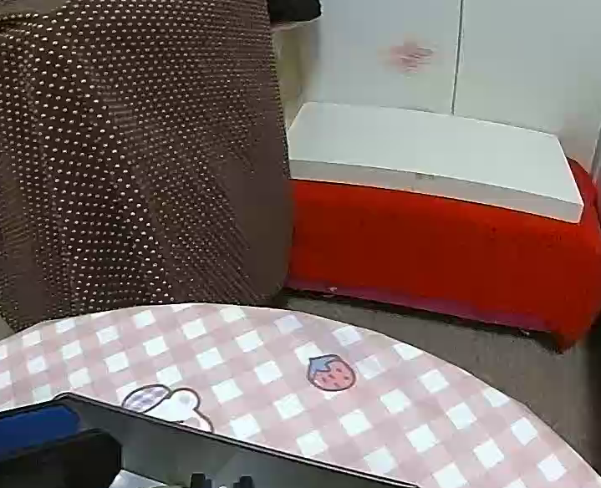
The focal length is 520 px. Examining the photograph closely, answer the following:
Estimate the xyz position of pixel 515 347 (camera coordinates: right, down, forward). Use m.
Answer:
(0.509, 0.215, 1.123)

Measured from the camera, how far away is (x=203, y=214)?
2.429 ft

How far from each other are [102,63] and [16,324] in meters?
0.59

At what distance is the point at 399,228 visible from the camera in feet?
3.34

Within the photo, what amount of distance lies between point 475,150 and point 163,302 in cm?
75.4

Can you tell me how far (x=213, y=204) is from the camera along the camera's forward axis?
2.508 ft

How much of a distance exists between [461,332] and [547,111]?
1.888 feet

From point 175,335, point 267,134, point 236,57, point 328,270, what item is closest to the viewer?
point 175,335

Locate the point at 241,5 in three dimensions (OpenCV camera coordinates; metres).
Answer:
(-0.075, -0.380, 0.750)

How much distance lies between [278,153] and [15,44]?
1.767 feet

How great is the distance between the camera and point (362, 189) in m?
1.02

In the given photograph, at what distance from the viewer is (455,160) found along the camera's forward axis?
1027 mm

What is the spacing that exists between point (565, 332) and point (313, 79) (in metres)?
0.83

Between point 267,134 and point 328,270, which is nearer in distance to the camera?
point 267,134

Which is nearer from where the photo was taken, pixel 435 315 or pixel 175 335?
pixel 175 335

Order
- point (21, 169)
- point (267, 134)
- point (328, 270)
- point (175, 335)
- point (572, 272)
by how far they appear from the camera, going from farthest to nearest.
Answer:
point (328, 270), point (572, 272), point (267, 134), point (21, 169), point (175, 335)

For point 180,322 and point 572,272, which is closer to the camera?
point 180,322

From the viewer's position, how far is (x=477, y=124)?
1.16 m

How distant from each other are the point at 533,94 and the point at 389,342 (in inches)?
41.60

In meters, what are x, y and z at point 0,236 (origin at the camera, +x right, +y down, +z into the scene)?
(-0.472, -0.031, 0.728)

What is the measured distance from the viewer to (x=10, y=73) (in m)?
0.50

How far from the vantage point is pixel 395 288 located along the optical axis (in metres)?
1.11

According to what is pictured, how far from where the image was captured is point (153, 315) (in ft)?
0.98
